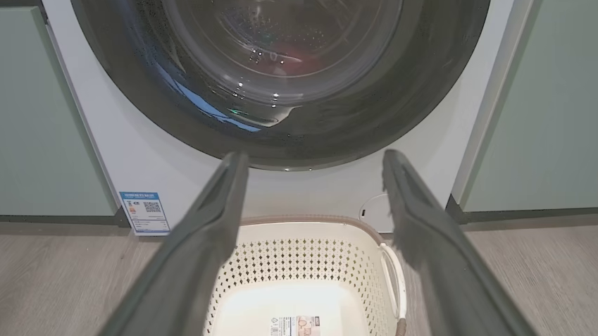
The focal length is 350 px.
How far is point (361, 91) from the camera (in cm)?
47.8
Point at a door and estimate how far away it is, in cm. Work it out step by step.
Location: (452, 17)
Endpoints: (79, 23), (483, 23)
Apparent span = 483 − 79 = 404 px
Actual span ≈ 47.8 cm
Distance = focal length × actual span / apparent span = 350 × 47.8 / 404 = 41.4 cm
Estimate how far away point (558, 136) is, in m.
0.582
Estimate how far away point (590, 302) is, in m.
0.609
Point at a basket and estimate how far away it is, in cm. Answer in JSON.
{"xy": [383, 291], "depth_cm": 50.5}
